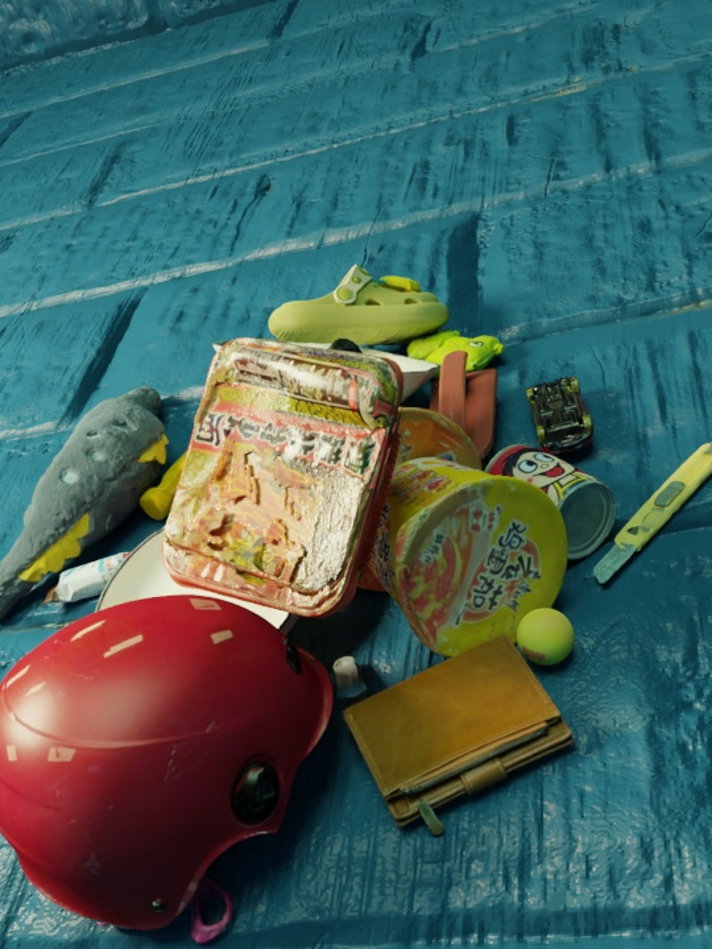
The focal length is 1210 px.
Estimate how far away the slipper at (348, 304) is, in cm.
123.4
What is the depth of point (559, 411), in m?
1.05
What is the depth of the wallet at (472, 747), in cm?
81.3
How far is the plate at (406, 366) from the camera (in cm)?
118.8
